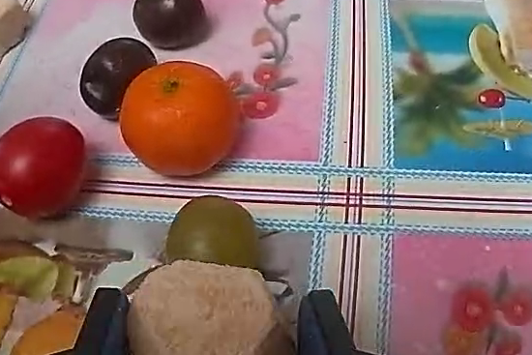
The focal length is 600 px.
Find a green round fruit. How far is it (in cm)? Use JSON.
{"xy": [214, 232], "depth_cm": 14.7}
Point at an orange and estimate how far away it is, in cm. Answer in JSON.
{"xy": [176, 110], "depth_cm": 16.6}
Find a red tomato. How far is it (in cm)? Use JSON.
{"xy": [37, 166], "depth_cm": 16.7}
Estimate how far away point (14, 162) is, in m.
0.167
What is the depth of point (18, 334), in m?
0.159
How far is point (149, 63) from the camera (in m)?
0.190
